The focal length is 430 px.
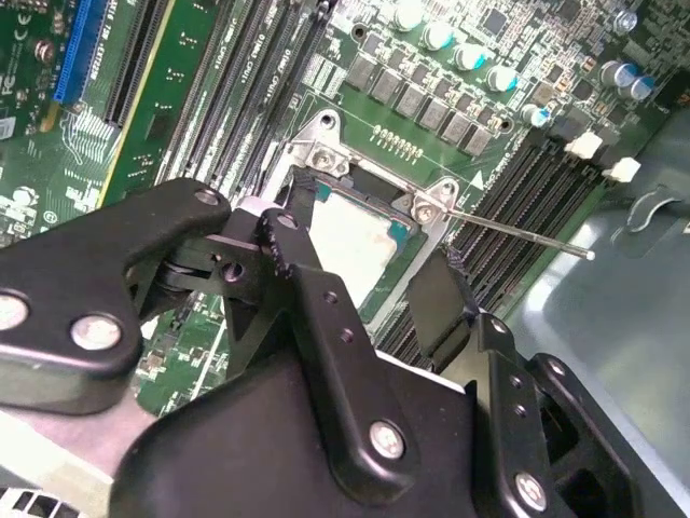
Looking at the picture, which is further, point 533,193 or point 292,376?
point 533,193

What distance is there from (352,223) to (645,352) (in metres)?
0.113

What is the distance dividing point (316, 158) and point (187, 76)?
0.053 m

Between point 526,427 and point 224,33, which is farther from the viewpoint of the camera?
point 224,33

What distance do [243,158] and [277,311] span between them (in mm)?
93

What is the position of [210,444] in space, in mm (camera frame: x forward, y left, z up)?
(55, 17, -24)

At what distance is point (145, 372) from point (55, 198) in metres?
0.093

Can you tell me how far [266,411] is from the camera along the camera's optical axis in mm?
64

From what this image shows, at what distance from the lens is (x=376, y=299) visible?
19.7 cm

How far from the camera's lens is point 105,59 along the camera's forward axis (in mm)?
149

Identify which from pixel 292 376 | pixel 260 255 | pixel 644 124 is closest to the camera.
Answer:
pixel 292 376

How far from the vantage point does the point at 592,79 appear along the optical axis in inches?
6.32

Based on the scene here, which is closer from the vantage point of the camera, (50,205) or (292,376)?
(292,376)

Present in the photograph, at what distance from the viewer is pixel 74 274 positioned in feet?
0.207

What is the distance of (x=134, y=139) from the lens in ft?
0.442

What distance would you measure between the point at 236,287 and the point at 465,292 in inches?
2.69

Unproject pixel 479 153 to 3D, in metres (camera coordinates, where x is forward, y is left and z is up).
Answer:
(0.164, -0.052, 0.040)

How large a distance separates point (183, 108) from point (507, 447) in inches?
5.75

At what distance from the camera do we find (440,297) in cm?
13.5

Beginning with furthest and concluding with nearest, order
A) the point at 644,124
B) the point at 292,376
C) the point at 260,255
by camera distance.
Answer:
the point at 644,124 → the point at 260,255 → the point at 292,376

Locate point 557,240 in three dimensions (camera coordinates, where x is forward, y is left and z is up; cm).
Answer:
(18.9, -9.5, 0.7)

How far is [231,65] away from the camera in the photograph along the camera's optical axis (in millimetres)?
151

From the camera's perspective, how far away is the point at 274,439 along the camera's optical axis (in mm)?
60
